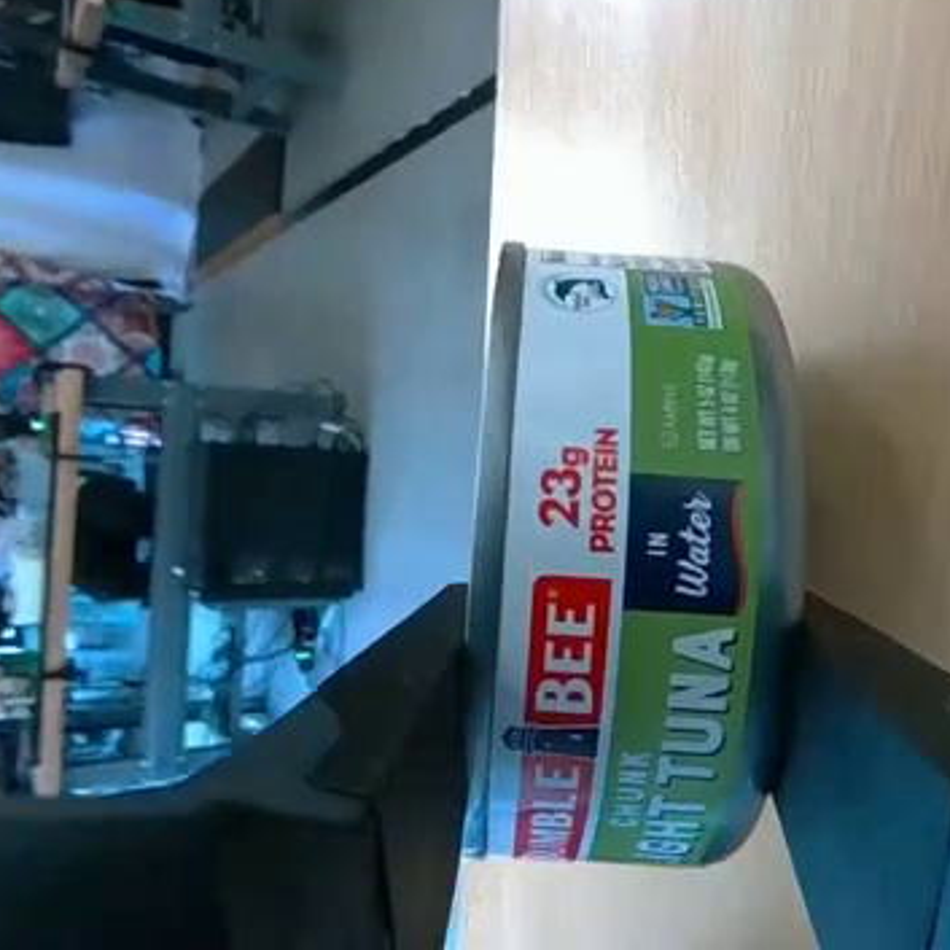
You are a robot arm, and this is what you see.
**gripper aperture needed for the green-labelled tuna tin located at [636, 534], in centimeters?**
about 3.3 cm

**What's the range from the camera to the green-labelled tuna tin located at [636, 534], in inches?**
about 3.4 in

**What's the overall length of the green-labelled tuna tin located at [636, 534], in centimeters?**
about 7.0 cm

